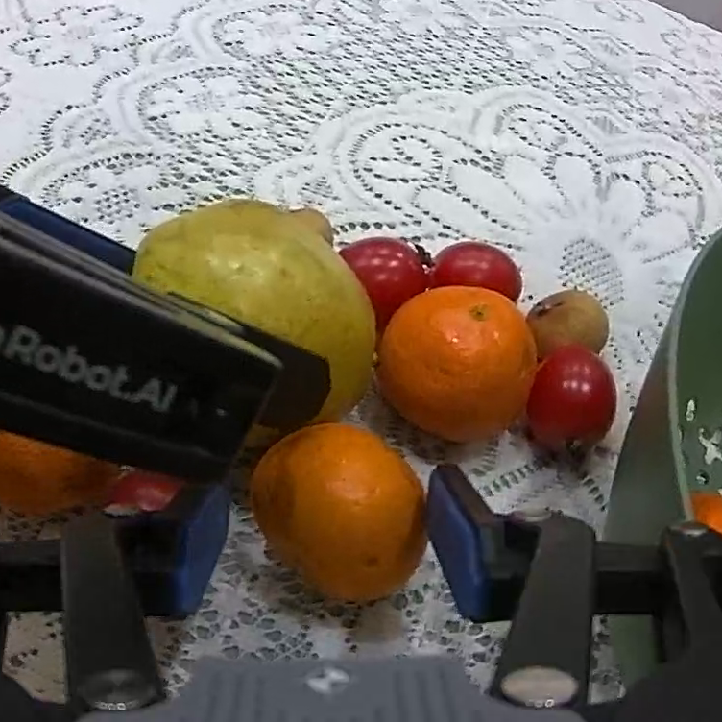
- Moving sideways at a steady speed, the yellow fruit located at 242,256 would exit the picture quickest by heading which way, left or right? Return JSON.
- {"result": "left"}
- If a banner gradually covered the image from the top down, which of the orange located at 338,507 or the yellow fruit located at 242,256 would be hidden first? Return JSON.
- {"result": "the yellow fruit"}
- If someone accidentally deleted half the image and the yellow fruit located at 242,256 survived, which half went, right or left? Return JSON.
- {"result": "right"}
